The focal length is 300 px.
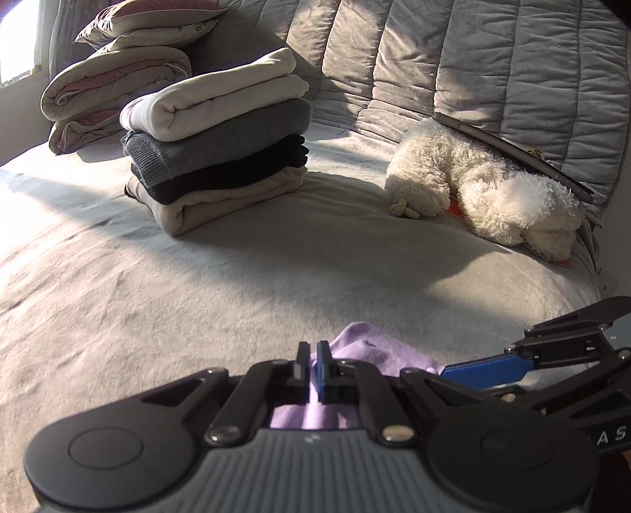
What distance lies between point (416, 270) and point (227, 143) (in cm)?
21.6

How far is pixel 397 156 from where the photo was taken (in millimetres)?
374

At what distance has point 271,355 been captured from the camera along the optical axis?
0.18 metres

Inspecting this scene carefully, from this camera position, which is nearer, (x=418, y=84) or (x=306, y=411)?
(x=306, y=411)

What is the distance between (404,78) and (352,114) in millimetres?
139

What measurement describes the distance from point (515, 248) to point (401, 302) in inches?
8.29

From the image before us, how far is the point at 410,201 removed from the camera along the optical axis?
1.075 ft

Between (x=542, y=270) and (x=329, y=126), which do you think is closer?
(x=542, y=270)

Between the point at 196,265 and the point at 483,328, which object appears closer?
the point at 483,328

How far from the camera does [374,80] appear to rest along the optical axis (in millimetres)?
521

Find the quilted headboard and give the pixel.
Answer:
(513,59)

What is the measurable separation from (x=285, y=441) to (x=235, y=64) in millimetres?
989

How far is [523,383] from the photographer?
162mm

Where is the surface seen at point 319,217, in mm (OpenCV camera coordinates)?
(8, -65, 313)

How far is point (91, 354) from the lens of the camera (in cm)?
15.9

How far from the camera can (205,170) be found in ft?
0.85

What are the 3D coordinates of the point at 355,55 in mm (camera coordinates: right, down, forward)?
(97, -492, 513)

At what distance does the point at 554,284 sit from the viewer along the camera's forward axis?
25.1 cm
